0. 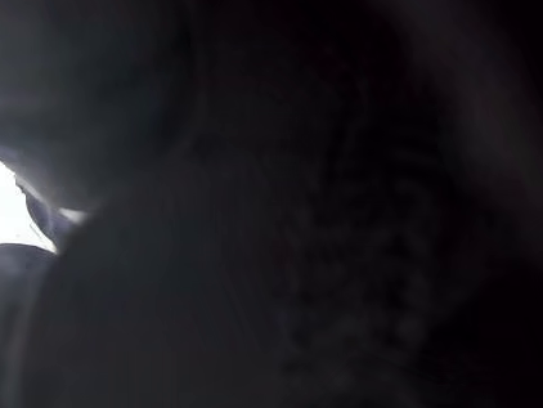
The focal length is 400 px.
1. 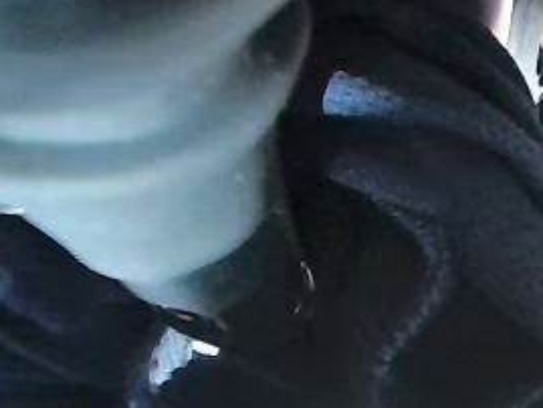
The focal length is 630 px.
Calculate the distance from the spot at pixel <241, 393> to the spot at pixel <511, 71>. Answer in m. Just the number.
0.046

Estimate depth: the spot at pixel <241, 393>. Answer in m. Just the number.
0.063

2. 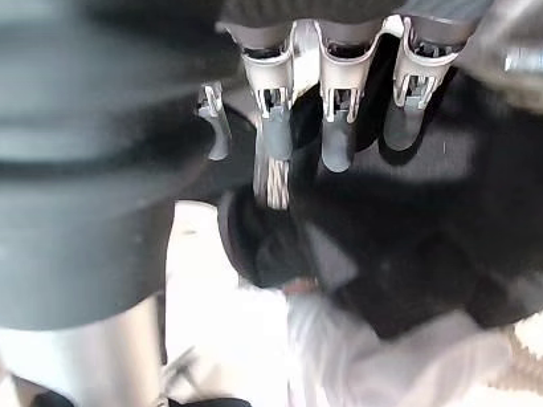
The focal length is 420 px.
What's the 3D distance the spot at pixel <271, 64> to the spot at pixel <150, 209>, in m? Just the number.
0.083

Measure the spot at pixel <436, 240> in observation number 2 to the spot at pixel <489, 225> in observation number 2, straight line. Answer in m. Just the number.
0.022

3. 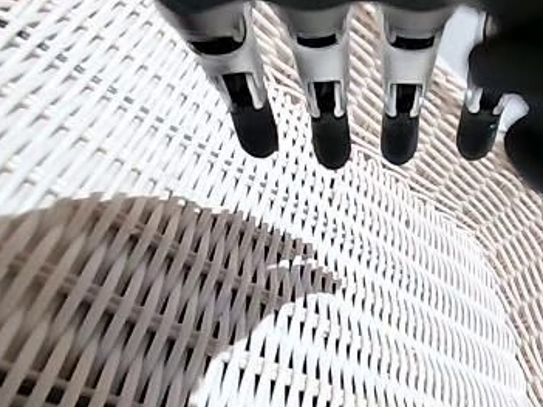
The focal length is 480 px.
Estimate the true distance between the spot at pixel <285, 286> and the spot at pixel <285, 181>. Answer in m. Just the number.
0.061

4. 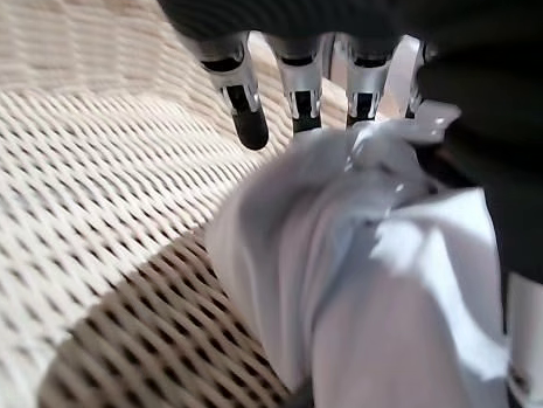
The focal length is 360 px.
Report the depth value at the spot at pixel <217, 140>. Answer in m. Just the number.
0.249

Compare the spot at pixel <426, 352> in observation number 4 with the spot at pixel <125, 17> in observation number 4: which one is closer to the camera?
spot at pixel <426, 352> in observation number 4

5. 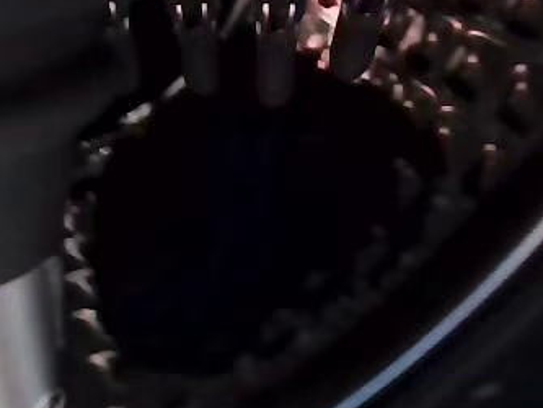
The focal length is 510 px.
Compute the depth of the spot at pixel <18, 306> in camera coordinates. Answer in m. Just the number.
0.069

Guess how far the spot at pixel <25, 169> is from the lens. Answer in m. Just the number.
0.058

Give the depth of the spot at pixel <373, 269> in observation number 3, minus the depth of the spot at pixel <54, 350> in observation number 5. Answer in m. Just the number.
0.148

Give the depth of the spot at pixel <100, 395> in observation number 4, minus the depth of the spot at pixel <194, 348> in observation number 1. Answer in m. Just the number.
0.025

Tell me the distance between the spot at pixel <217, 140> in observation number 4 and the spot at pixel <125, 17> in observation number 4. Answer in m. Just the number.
0.090

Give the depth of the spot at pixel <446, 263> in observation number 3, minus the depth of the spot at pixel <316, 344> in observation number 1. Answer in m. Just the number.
0.217

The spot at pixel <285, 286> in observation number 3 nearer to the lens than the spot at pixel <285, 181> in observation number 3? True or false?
True

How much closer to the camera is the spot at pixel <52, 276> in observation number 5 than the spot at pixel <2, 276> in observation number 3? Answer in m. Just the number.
0.056

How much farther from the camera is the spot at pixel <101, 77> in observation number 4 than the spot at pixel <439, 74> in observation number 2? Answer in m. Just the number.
0.124

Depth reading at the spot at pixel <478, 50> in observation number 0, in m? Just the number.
0.066

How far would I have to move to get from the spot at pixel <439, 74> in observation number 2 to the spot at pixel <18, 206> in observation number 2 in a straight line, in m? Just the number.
0.112

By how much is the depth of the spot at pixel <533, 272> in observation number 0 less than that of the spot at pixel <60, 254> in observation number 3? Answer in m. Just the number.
0.079

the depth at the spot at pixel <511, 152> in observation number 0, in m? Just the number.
0.064

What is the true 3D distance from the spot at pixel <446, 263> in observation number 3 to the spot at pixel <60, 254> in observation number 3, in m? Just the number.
0.213

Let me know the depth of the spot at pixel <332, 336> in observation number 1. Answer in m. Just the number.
0.063

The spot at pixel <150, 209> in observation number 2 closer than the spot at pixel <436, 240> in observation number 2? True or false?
True

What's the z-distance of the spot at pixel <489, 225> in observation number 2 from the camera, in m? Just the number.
0.174

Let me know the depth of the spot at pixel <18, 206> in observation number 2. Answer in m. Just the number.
0.052

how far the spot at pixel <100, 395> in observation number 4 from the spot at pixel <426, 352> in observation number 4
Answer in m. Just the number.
0.087

